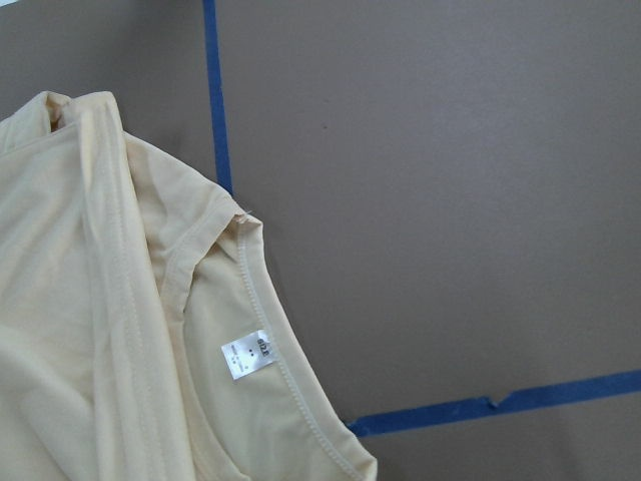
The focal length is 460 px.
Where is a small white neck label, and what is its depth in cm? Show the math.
Pixel: (250, 353)
Edges: (227, 363), (269, 345)
Apparent span = sqrt((269 - 227)^2 + (363 - 345)^2) = 46 px
Physical span ≈ 2.7 cm
Depth = focal length * physical span / apparent span = 460 * 2.7 / 46 = 27.0 cm
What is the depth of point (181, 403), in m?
0.26
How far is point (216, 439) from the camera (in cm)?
25.3
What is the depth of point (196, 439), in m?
0.26
